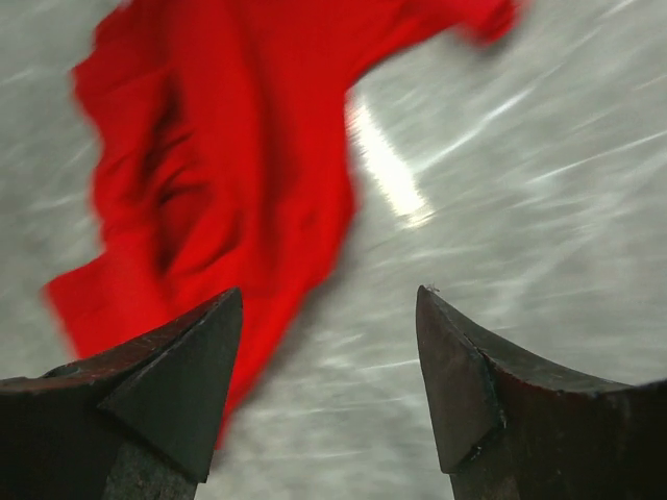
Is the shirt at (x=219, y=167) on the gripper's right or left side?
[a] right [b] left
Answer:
b
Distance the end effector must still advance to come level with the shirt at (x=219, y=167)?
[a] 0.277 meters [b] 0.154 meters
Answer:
b
